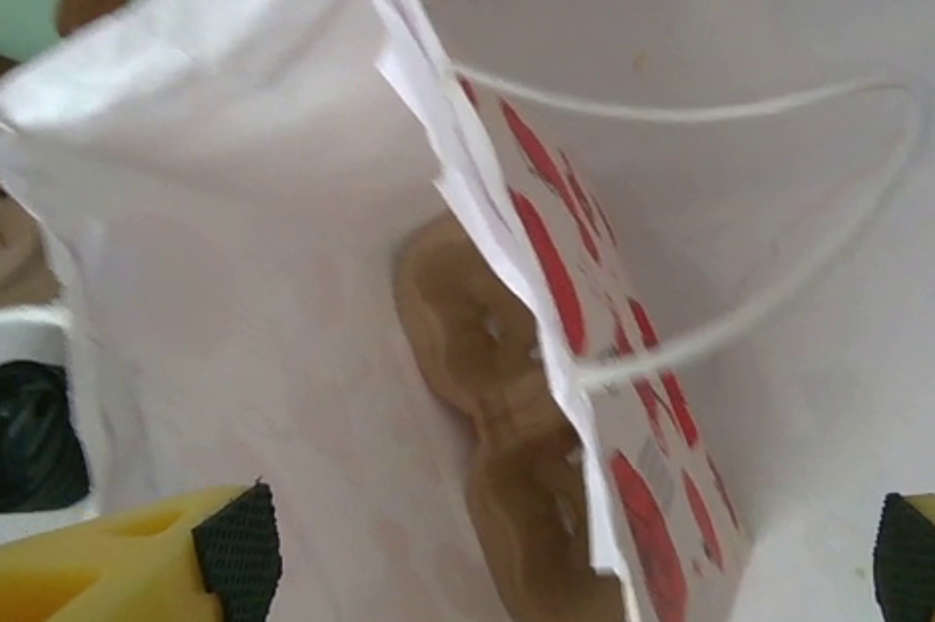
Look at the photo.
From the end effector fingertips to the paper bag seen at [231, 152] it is 22.3 cm.
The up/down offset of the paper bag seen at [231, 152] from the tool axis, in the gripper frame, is 2.0 cm down.
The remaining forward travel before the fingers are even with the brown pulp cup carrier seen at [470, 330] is 27.1 cm.
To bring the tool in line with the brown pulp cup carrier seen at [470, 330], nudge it left.
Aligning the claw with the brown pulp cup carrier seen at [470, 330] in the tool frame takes 5.3 cm left and 14.8 cm down.
